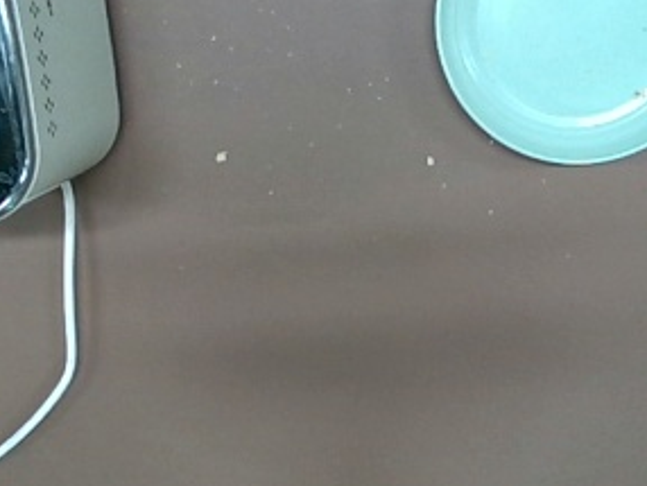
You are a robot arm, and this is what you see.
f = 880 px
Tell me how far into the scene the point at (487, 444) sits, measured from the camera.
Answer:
688 mm
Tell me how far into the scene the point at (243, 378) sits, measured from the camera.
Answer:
686 mm
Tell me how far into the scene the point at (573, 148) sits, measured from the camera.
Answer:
608 mm
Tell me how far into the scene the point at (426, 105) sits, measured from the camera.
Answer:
619 mm
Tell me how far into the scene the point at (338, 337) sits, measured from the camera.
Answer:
672 mm
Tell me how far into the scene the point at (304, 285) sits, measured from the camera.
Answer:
662 mm
